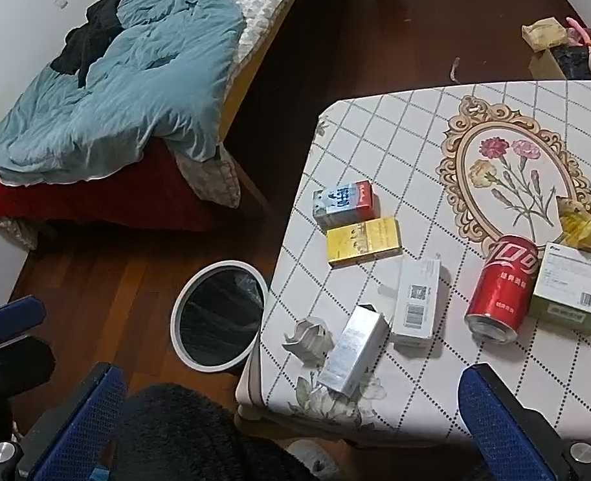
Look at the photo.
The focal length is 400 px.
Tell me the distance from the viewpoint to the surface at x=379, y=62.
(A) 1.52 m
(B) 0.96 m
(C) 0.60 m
A

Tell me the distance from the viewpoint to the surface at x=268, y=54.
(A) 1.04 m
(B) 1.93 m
B

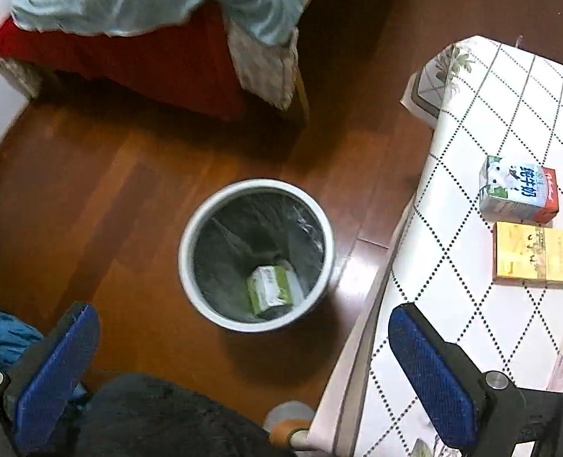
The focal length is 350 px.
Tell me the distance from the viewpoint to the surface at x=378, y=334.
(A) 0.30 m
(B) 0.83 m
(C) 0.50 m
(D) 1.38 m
A

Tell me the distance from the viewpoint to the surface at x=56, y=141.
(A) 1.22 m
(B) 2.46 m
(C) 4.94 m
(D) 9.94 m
A

